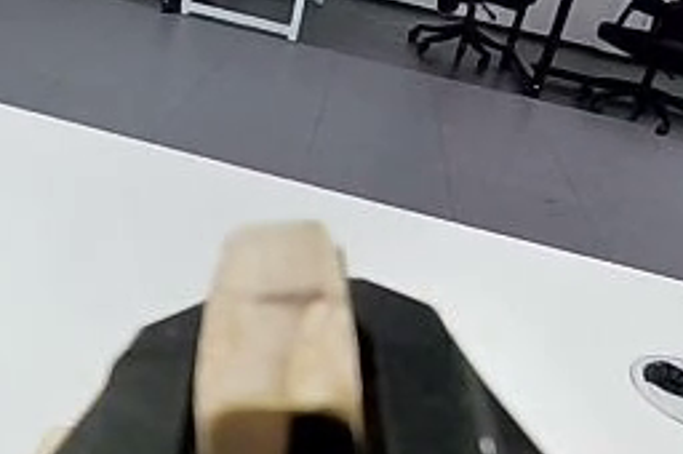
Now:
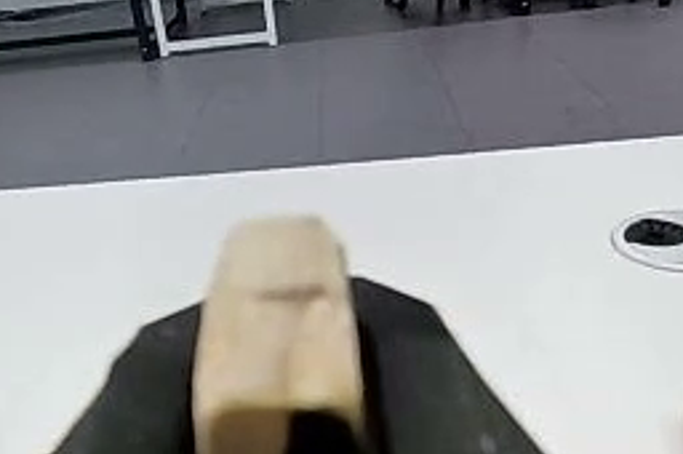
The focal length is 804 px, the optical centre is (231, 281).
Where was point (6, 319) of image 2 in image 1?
[24, 257]
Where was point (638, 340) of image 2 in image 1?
out of view
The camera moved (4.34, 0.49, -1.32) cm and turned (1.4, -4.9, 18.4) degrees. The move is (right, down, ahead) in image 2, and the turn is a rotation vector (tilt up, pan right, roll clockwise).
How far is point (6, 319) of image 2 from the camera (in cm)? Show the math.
In image 1: (24, 257)
Lens distortion: small
Without the rotation = (24, 257) rotated by (-1.4, 4.9, -18.4) degrees = (101, 331)
Parallax in x = 101 - 6 = 95 px
Pixels from centre = 101 - 231 = -130 px
Depth = (focal length * move right - pixels from centre * move ahead) / parallax = (804 * 4.34 - (-130) * (-1.32)) / 95 = (3489.36 - 171.6) / 95 = 3317.76 / 95 = 34.9 cm
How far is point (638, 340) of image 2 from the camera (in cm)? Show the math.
In image 1: out of view, so can't triangulate
Depth by eye ≈ 27.9 cm
